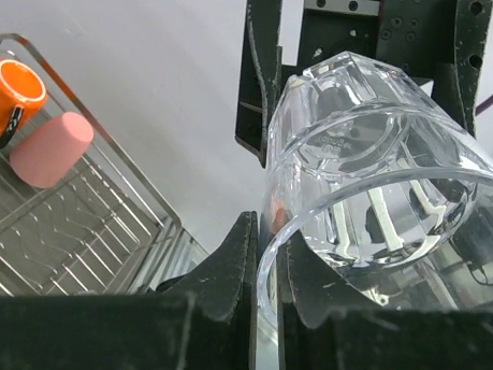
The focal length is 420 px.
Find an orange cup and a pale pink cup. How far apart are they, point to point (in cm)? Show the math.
Orange cup: at (6, 94), depth ≈ 55.2 cm
Pale pink cup: at (42, 158), depth ≈ 58.6 cm
Gap across the image ≈ 9.0 cm
Depth gap = 58.6 - 55.2 = 3.4 cm
Straight-line distance = √(gap across the image² + depth gap²) = √(9.0² + 3.4²) = 9.6 cm
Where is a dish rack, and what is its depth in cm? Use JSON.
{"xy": [102, 233], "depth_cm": 71.6}
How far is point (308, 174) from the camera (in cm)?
12.3
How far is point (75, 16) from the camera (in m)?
0.75
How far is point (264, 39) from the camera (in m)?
0.24
